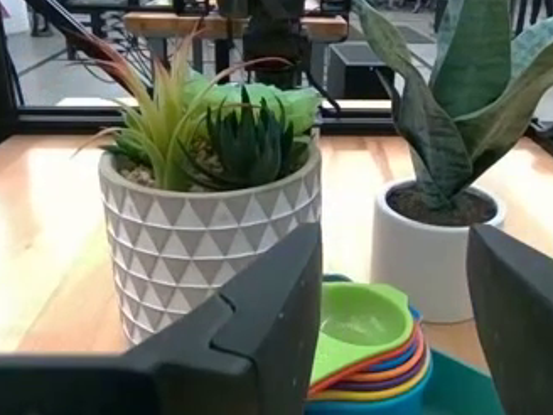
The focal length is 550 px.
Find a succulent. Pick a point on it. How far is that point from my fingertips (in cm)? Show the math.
Where the fingertips would meet: at (394, 262), depth ≈ 10.9 cm
Succulent: at (253, 152), depth ≈ 28.4 cm
Ahead = object depth - fingertip depth = 28.4 - 10.9 = 17.5 cm
Right of the fingertips ≈ -5.6 cm
Down from the fingertips ≈ -2.7 cm
Total distance = √(ahead² + right² + down²) = √(17.5² + (-5.6)² + (-2.7)²) = 18.6 cm
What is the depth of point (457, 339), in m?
0.374
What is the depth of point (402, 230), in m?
0.380
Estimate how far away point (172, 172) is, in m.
0.285
